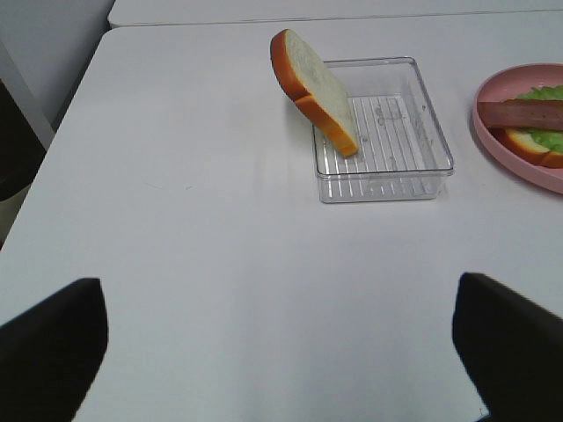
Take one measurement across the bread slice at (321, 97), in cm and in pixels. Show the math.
Physical size ≈ 14.1 cm
Opposite edges: (271, 38), (356, 138)
Size in pixels = √((356 − 271)² + (138 − 38)²) = 131 px
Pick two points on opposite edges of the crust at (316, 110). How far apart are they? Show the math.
Physical size ≈ 14.7 cm
Opposite edges: (272, 38), (344, 156)
Size in pixels = √((344 − 272)² + (156 − 38)²) = 138 px
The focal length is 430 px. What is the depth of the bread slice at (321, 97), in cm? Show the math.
Distance from the camera = focal length × physical size ÷ size in pixels = 430 × 14.1 ÷ 131 = 46.3 cm
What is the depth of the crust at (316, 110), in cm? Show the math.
Distance from the camera = focal length × physical size ÷ size in pixels = 430 × 14.7 ÷ 138 = 45.8 cm
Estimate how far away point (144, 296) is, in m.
0.39
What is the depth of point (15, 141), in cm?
81.1
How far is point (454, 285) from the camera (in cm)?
38.9
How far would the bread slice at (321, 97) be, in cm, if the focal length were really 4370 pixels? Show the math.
Distance from the camera = focal length × physical size ÷ size in pixels = 4370 × 14.1 ÷ 131 = 470.4 cm
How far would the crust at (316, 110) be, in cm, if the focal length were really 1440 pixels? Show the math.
Distance from the camera = focal length × physical size ÷ size in pixels = 1440 × 14.7 ÷ 138 = 153.4 cm
